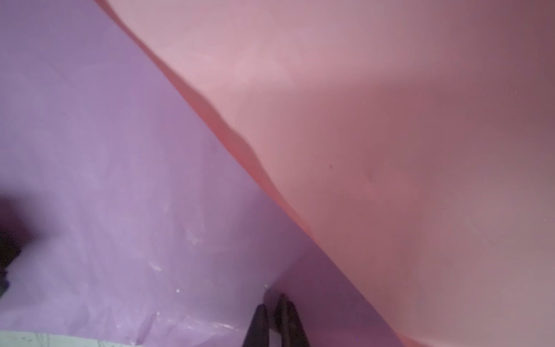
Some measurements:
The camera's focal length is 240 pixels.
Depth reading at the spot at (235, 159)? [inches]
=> 3.2
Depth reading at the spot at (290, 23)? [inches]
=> 2.7
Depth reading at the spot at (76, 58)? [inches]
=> 3.0
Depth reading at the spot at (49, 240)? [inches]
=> 3.8
